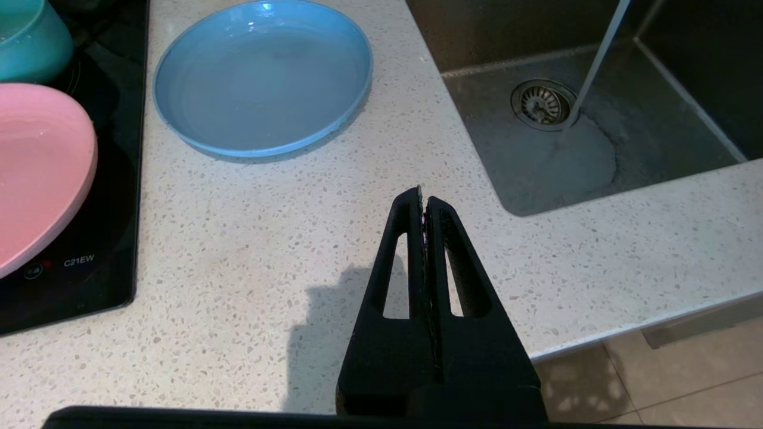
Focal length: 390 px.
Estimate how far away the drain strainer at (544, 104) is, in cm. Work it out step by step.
Real size ≈ 10.1 cm
Edges: (512, 91), (569, 114)
Size in pixels = √((569 - 512)² + (114 - 91)²) = 61 px
Distance = focal length · real size / size in pixels = 390 · 10.1 / 61 = 64.6 cm
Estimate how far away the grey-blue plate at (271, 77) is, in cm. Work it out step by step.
Real size ≈ 19.8 cm
Edges: (154, 88), (371, 69)
Size in pixels = √((371 - 154)² + (88 - 69)²) = 218 px
Distance = focal length · real size / size in pixels = 390 · 19.8 / 218 = 35.4 cm
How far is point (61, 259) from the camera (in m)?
0.29
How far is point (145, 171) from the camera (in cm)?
34.1
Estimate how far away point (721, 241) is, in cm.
29.9
